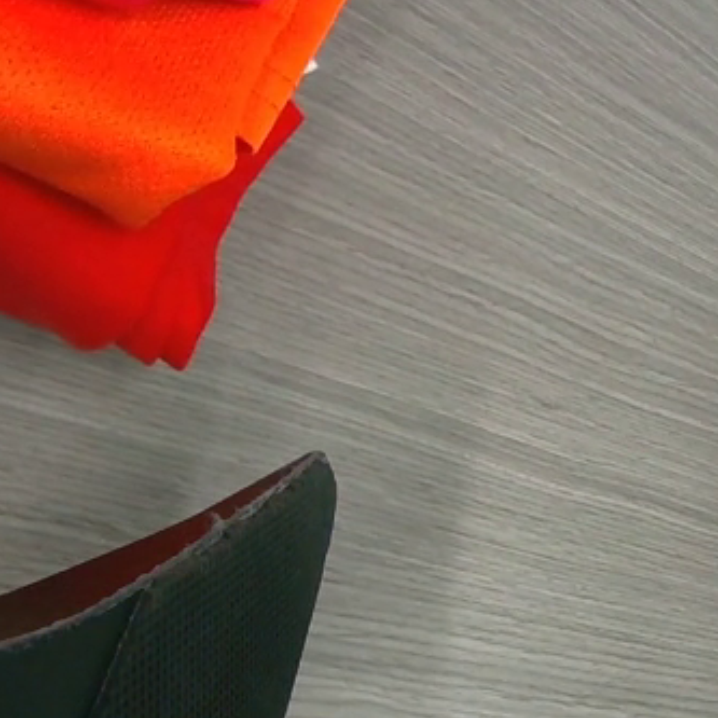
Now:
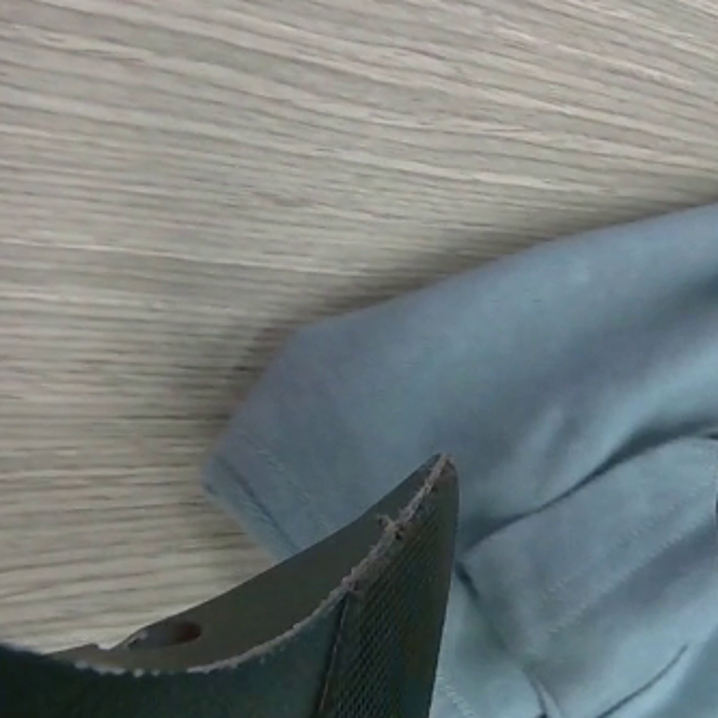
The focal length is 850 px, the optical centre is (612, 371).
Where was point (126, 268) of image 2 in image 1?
[443, 427]
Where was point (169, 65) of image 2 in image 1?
[488, 309]
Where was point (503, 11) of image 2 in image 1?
[676, 308]
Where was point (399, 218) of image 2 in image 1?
[602, 429]
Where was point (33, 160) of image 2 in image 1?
[408, 351]
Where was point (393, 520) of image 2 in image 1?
on the gripper
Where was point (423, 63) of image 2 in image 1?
[627, 332]
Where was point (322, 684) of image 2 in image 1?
on the gripper
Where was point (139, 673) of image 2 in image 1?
on the gripper
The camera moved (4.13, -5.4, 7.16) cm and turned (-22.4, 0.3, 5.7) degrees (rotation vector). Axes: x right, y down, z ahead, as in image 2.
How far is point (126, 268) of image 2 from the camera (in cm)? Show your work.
Match in image 1: (443, 427)
Lens distortion: small
Corrected for the turn = (443, 427) rotated by (22.4, -0.3, -5.7) degrees = (419, 103)
Disparity in x = 419 - 126 = 293 px
Pixels from centre = 419 - 612 = -193 px
Depth = (focal length * move right - pixels from centre * move ahead) / disparity = (850 * 4.13 - (-193) * 7.16) / 293 = (3510.5 - (-1381.88)) / 293 = 4892.38 / 293 = 16.7 cm
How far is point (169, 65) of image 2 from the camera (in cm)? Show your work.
Match in image 1: (488, 309)
Lens distortion: small
Corrected for the turn = (488, 309) rotated by (22.4, -0.3, -5.7) degrees = (445, -38)
Disparity in x = 445 - 169 = 276 px
Pixels from centre = 445 - 612 = -167 px
Depth = (focal length * move right - pixels from centre * move ahead) / disparity = (850 * 4.13 - (-167) * 7.16) / 276 = (3510.5 - (-1195.72)) / 276 = 4706.22 / 276 = 17.1 cm
